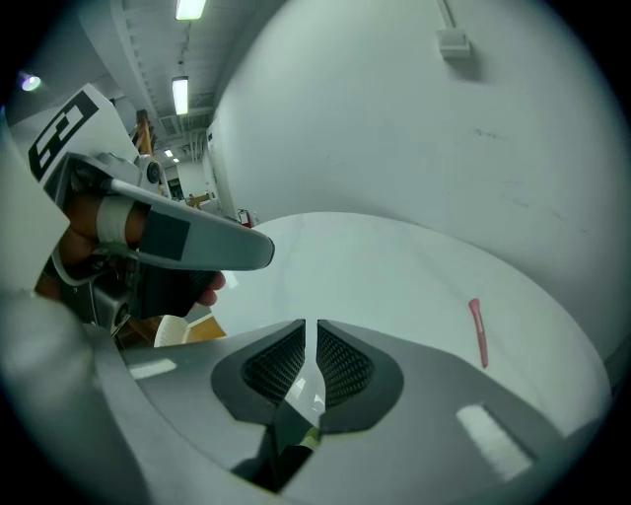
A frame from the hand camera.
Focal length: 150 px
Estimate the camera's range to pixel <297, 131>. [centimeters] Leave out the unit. 68.4
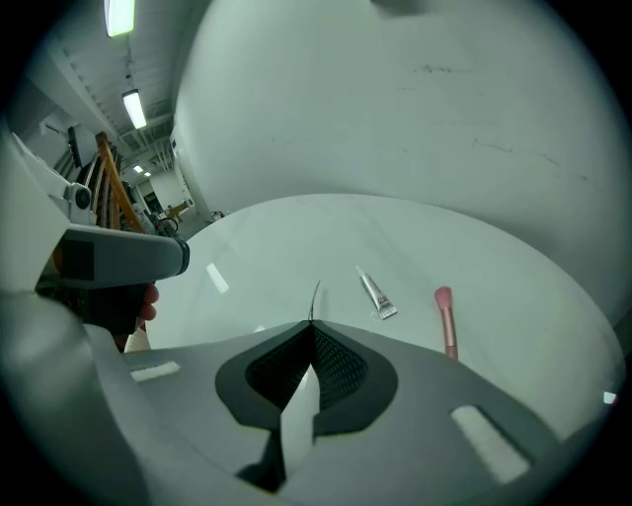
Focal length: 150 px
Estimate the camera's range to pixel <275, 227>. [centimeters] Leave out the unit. 33.0
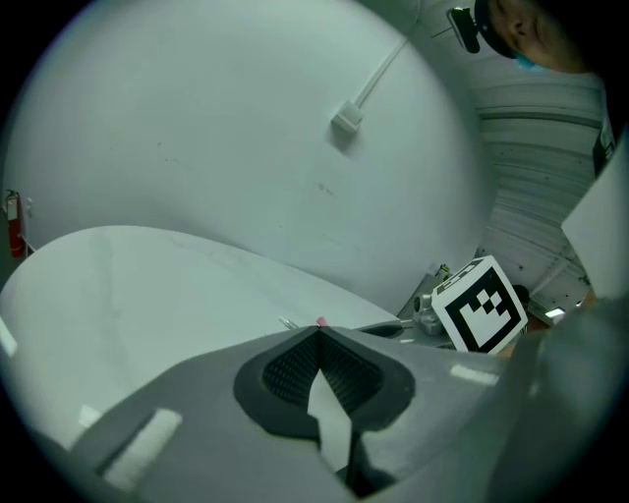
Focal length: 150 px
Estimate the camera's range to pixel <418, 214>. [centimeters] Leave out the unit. 67.5
